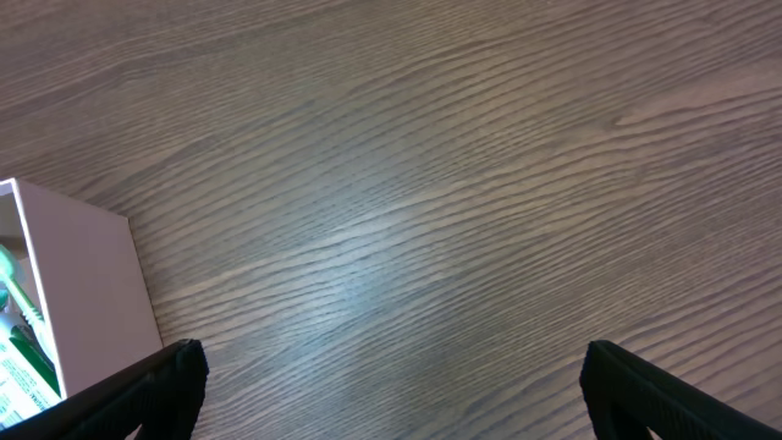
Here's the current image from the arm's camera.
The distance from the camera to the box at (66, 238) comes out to 248 millimeters.
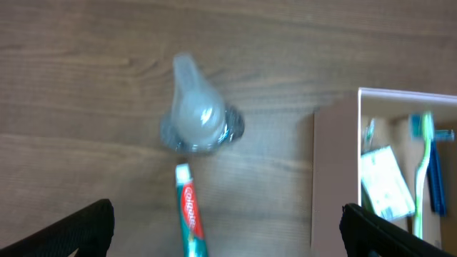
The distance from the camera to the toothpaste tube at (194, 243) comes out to 282 millimeters.
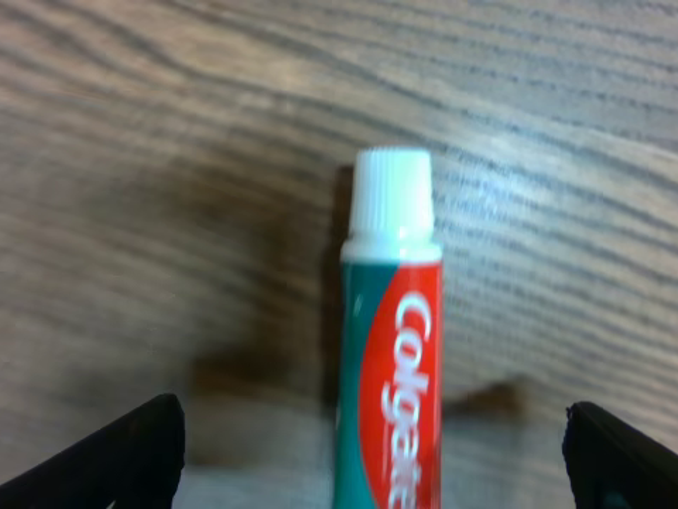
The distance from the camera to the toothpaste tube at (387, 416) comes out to 92 millimeters.
